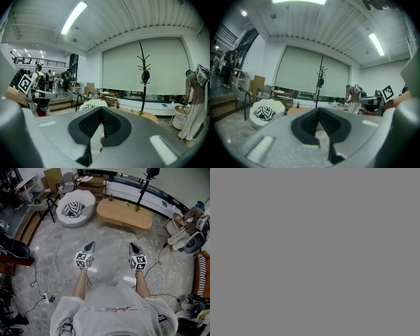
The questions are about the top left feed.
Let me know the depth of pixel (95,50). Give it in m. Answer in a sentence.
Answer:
The distance between the lens and pixel (95,50) is 2.32 m.
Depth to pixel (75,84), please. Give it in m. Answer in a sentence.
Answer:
The camera depth at pixel (75,84) is 2.62 m.
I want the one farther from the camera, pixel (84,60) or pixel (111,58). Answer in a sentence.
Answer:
Comparing pixel (84,60) with pixel (111,58), the object at greater depth is pixel (84,60).
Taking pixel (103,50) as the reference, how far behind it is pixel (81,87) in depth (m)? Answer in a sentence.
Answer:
Along the optical axis, pixel (81,87) is offset behind pixel (103,50) by 0.57 m.
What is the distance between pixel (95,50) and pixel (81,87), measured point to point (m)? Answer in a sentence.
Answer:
Pixel (95,50) and pixel (81,87) sit about 2.13 m from each other.
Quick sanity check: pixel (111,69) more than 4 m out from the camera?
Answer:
No
